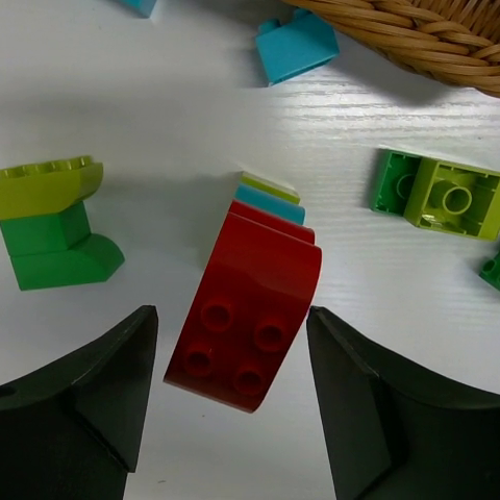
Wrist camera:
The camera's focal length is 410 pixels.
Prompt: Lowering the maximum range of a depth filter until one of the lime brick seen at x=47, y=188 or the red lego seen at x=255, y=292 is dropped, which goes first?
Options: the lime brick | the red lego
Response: the lime brick

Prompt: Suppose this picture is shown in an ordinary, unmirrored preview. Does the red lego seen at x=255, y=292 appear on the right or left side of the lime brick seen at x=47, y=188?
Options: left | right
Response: right

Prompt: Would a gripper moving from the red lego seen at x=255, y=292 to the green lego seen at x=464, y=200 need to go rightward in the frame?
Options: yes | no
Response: yes

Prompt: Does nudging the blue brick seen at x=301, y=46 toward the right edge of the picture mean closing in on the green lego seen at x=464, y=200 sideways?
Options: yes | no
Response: yes

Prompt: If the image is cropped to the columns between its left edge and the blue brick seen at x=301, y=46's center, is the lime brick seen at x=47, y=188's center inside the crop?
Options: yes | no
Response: yes

